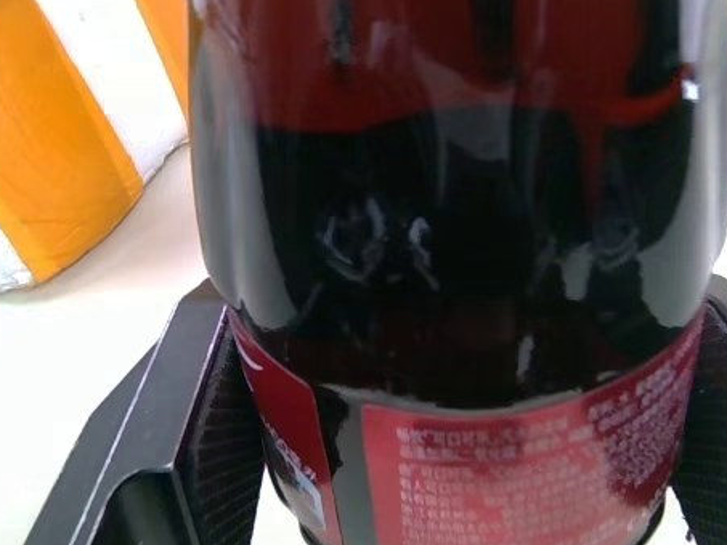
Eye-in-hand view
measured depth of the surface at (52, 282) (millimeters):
223
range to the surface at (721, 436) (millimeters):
68
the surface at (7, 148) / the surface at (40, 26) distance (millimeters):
39
